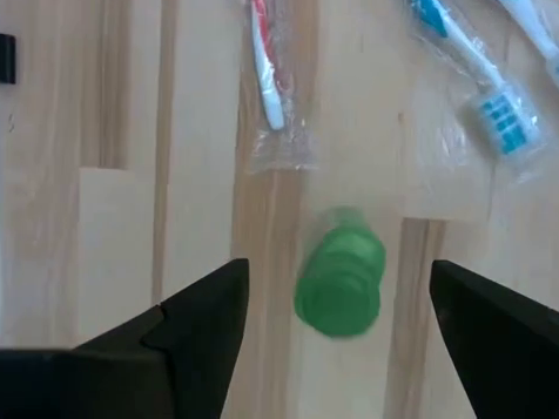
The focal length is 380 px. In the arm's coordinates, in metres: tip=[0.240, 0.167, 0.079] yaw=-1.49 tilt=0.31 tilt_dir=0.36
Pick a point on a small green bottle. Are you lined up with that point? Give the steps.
Small green bottle: at (336, 297)
Going straight down, the gripper lands at: (341, 274)
Gap right in the picture ≈ -0.002 m
Gap up in the picture ≈ -0.007 m
Picture right, in the arm's axes = (cos(yaw), sin(yaw)) = (cos(-1.49), sin(-1.49)) = (0.081, -0.997)
Picture up, in the arm's axes = (-sin(yaw), cos(yaw)) = (0.997, 0.081)
Move = gap right × picture right + gap up × picture up = -0.002 × (0.081, -0.997) + (-0.007) × (0.997, 0.081) = (-0.007, 0.001) m
New position = tip + move = (0.240, 0.167) + (-0.007, 0.001) = (0.233, 0.168) m
Length of the move = √((-0.007)² + 0.001²) = 0.007 m
Lined up (within 0.02 m)? 0.007 < 0.02, so yes
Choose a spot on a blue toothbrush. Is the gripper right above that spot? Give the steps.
Blue toothbrush: at (506, 112)
Going straight down, the gripper lands at: (341, 274)
Gap right in the picture ≈ 0.078 m
Gap up in the picture ≈ 0.061 m
Picture right, in the arm's axes = (cos(yaw), sin(yaw)) = (cos(-1.49), sin(-1.49)) = (0.081, -0.997)
Picture up, in the arm's axes = (-sin(yaw), cos(yaw)) = (0.997, 0.081)
Move = gap right × picture right + gap up × picture up = 0.078 × (0.081, -0.997) + 0.061 × (0.997, 0.081) = (0.067, -0.073) m
New position = tip + move = (0.240, 0.167) + (0.067, -0.073) = (0.307, 0.094) m
Length of the move = √(0.067² + (-0.073)²) = 0.099 m
Lined up (within 0.02 m)? 0.099 ≥ 0.02, so no
